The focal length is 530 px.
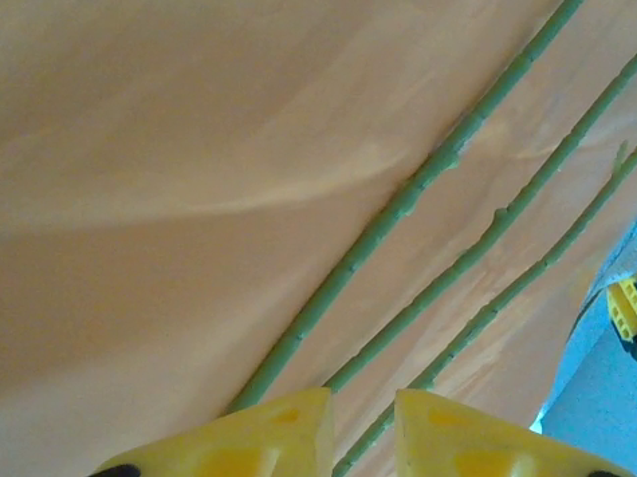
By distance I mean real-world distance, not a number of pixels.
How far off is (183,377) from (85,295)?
0.035 meters

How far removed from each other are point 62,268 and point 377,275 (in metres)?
0.092

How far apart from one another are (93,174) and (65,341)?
30 millimetres

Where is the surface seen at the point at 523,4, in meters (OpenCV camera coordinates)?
(0.056, -0.064, 0.140)

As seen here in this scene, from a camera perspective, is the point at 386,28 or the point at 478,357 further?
the point at 478,357

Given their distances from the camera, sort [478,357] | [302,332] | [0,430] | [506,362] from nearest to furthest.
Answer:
1. [0,430]
2. [302,332]
3. [478,357]
4. [506,362]

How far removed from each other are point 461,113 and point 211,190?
8.1 cm

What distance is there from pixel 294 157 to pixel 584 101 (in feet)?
0.524

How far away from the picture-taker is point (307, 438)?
7.1 cm

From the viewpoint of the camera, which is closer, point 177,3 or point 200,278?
point 177,3

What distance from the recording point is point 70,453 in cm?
10.2

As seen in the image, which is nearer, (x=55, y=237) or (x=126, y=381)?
(x=55, y=237)

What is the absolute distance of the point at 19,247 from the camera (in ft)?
0.250

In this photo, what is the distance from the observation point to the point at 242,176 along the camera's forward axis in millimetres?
99

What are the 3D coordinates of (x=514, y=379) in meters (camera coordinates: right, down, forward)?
(0.157, 0.114, 0.407)

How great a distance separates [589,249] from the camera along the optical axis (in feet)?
1.170

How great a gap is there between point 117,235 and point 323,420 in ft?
0.144

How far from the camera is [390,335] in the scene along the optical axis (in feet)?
0.581

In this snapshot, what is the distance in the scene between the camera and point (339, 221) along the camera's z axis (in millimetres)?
128

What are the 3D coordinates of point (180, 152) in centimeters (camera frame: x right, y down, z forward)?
(-2.2, -1.4, 8.7)

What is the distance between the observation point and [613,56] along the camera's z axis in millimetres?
211

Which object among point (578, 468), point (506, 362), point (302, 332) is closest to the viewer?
point (578, 468)

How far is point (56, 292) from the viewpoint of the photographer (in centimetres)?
8.4
